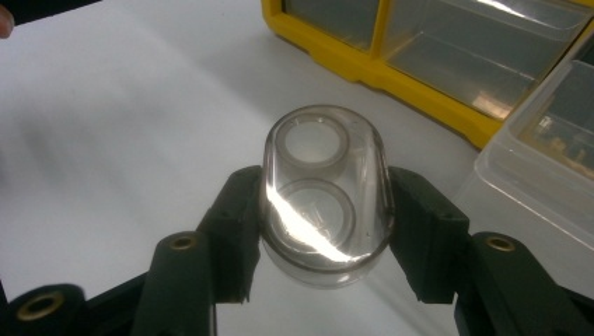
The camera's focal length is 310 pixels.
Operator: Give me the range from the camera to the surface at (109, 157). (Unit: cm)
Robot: Around 23.3 cm.
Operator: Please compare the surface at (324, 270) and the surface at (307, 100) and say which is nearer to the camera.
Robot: The surface at (324, 270).
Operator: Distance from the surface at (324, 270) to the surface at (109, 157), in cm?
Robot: Around 22.2 cm.
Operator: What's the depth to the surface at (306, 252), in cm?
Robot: Around 7.5 cm.
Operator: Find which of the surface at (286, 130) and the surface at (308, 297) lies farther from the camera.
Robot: The surface at (308, 297).
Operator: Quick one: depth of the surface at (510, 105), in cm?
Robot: Around 20.3 cm.
